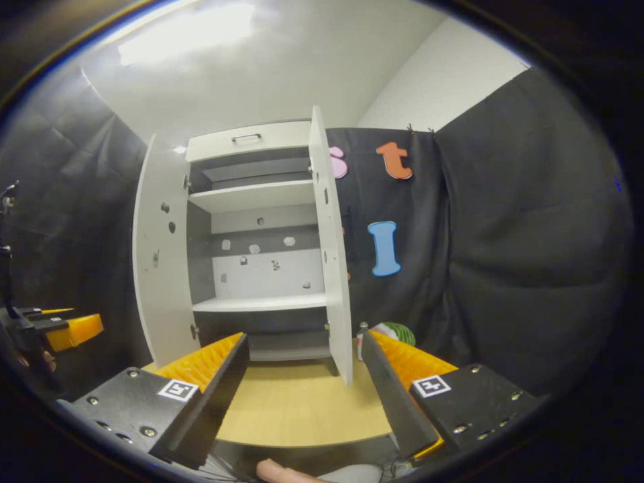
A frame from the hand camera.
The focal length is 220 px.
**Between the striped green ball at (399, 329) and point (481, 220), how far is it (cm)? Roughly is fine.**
69 cm

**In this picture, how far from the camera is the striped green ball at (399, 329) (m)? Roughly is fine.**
0.78 m

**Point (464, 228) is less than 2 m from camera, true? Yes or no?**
Yes

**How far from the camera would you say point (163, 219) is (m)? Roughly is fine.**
0.49 m

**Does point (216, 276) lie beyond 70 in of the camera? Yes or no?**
No

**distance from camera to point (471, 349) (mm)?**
851 mm

